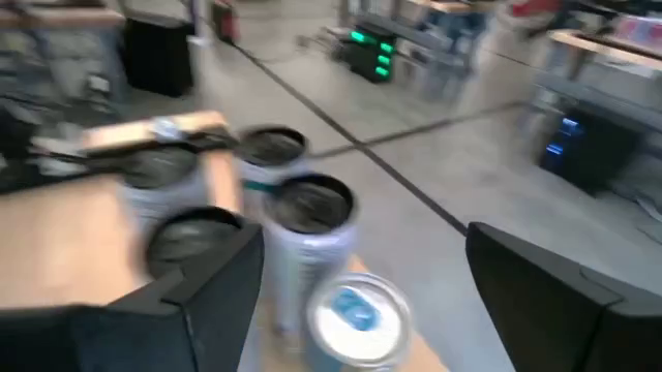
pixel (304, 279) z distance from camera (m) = 0.2
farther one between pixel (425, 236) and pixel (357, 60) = pixel (357, 60)
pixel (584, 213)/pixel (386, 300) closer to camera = pixel (386, 300)
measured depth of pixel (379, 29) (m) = 3.4
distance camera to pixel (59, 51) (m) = 2.4
